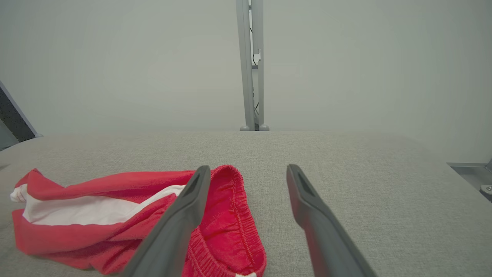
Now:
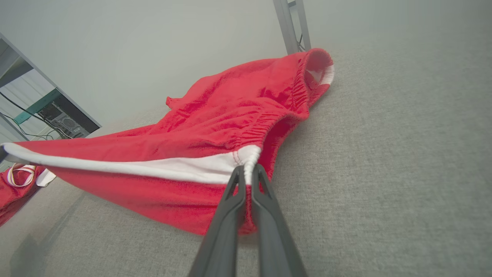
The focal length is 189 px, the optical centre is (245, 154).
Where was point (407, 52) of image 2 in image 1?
[315, 157]
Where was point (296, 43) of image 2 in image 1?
[253, 108]
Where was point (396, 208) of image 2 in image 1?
[286, 261]
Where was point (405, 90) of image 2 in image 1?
hidden
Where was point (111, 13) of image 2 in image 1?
[91, 31]
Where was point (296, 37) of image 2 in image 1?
[254, 104]
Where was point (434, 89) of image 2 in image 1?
[320, 190]
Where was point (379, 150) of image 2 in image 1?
[285, 224]
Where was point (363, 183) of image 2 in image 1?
[273, 244]
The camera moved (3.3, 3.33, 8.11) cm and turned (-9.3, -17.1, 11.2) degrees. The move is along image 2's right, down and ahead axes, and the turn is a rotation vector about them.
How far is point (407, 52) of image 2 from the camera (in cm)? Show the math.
In image 1: (315, 157)
Lens distortion: too large to triangulate
Estimated depth ≈ 19.7 cm
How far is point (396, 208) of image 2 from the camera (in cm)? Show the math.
In image 1: (286, 261)
Lens distortion: small
With the camera's turn undone = (286, 261) rotated by (9.3, 17.1, -11.2) degrees = (364, 219)
Parallax in x = 364 - 396 = -32 px
Pixels from centre = 364 - 245 = 119 px
Depth = (focal length · move right - pixels from centre · move ahead) / parallax = (189 · 3.3 - 119 · 8.11) / (-32) = (623.7 - 965.09) / (-32) = -341.39 / (-32) = 10.7 cm
